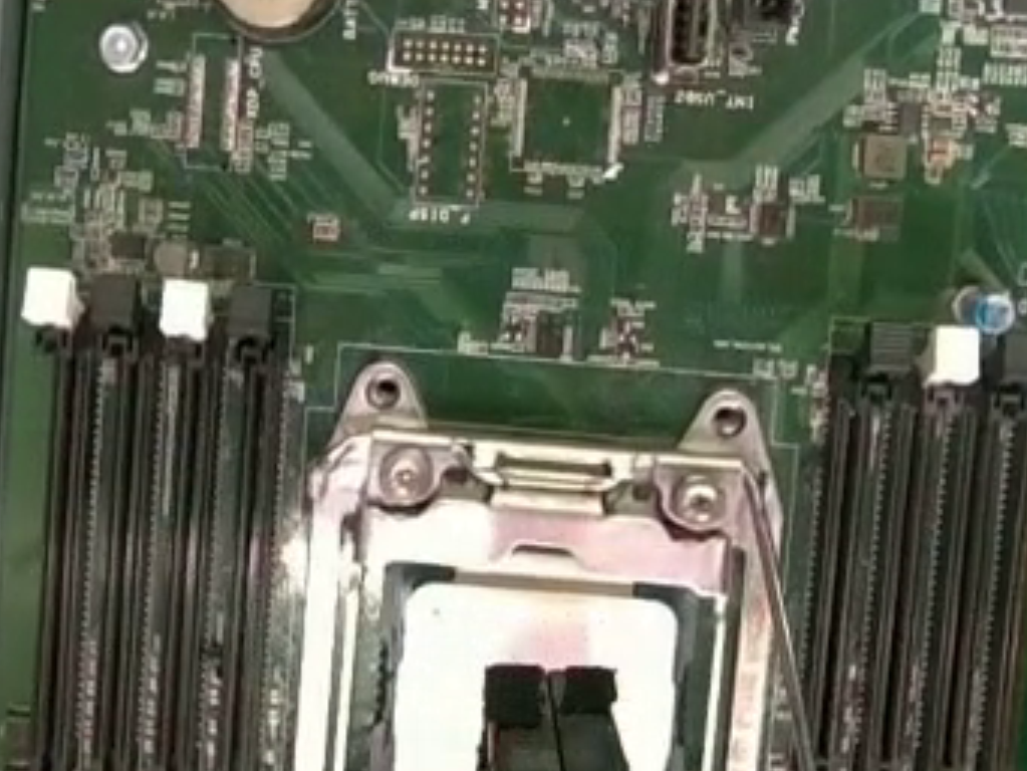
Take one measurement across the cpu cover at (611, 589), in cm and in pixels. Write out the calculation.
Physical span ≈ 7.7 cm
Endpoints: (305, 581), (783, 594)
Apparent span = √((783 − 305)² + (594 − 581)²) = 478 px
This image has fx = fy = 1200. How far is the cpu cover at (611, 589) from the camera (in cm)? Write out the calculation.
Distance = focal length × physical span ÷ apparent span = 1200 × 7.7 ÷ 478 = 19.3 cm
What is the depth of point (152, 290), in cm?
18.0
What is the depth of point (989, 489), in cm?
18.9
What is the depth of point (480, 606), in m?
0.187
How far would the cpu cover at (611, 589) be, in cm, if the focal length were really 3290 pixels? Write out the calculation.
Distance = focal length × physical span ÷ apparent span = 3290 × 7.7 ÷ 478 = 53.0 cm
